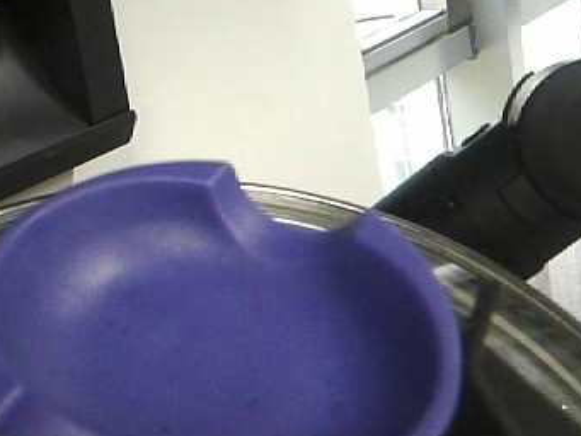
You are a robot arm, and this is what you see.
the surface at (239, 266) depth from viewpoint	0.121 m
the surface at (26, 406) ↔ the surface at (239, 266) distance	0.039 m
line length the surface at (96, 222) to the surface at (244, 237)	0.022 m
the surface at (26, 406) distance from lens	0.091 m
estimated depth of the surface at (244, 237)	0.123 m
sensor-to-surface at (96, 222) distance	0.117 m
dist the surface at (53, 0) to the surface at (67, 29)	0.020 m
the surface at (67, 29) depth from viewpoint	0.505 m
